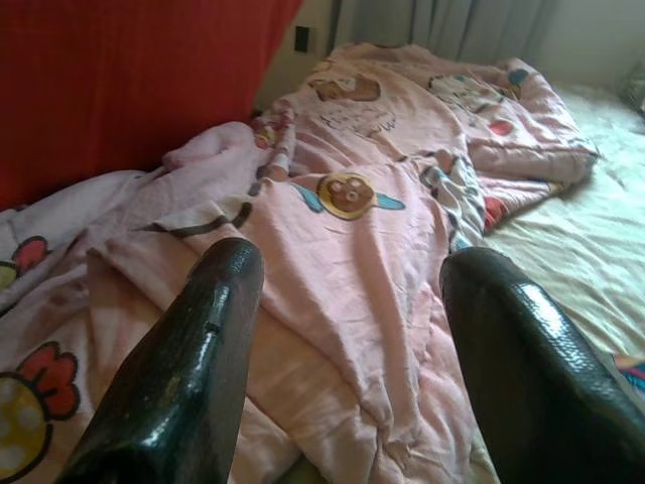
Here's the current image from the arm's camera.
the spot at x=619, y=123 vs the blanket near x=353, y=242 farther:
the spot at x=619, y=123
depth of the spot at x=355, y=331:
313 millimeters
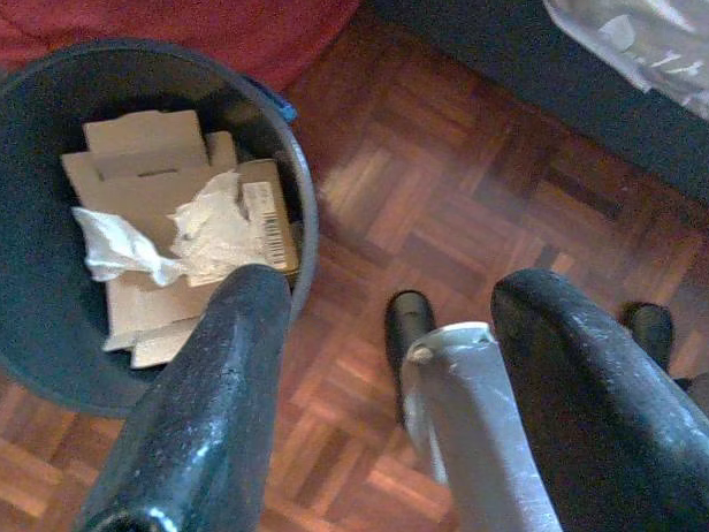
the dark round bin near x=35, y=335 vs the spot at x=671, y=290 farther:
the spot at x=671, y=290
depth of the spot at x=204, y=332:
71 millimeters
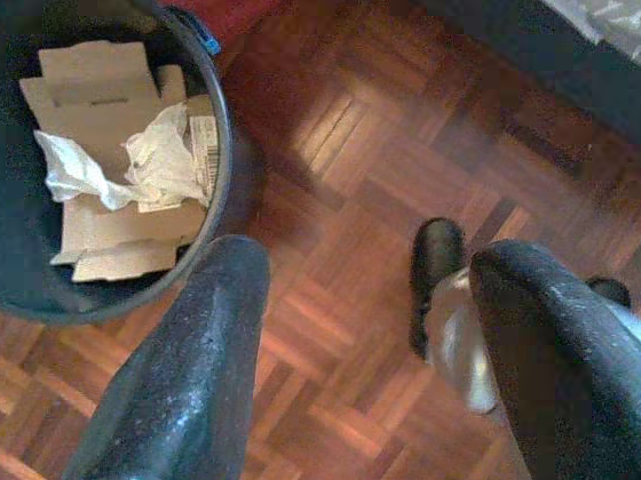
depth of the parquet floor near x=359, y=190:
635 millimeters
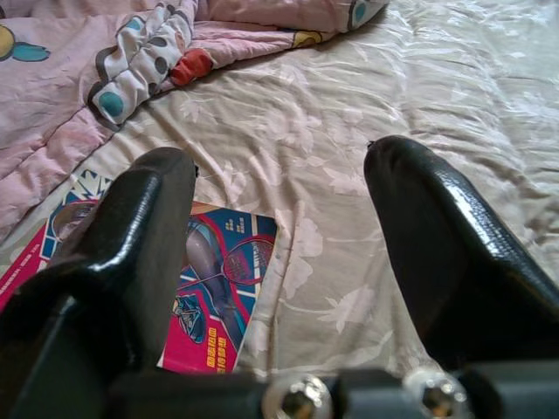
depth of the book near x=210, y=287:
298 millimeters
